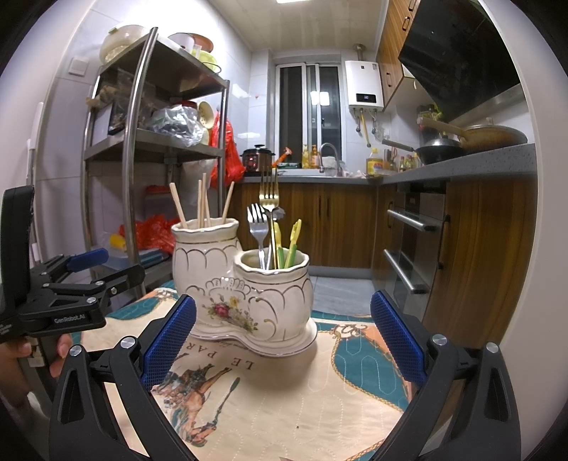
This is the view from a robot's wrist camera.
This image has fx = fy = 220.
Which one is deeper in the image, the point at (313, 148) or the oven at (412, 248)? My answer is the point at (313, 148).
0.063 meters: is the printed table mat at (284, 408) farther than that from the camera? Yes
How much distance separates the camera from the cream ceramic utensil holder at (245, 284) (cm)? 21 centimeters or so.
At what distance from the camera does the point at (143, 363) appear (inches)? 2 inches, roughly.
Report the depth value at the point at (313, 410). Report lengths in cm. The camera is 15 centimeters from the point at (313, 410).
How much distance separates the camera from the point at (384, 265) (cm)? It's roughly 121 centimeters from the lens.
